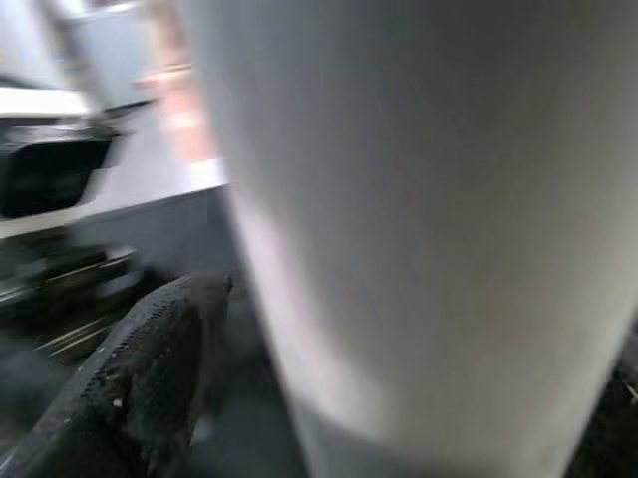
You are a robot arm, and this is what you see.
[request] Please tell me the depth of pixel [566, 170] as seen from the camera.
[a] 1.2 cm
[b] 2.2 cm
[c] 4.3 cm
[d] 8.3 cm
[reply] c
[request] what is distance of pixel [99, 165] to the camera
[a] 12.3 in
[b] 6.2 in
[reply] b
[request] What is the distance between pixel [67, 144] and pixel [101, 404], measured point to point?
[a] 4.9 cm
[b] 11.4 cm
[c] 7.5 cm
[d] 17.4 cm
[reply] b
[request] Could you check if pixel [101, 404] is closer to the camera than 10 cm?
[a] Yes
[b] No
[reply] a
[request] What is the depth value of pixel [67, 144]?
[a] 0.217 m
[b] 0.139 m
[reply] b
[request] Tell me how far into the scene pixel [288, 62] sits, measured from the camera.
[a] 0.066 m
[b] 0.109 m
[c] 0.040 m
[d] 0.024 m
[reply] c
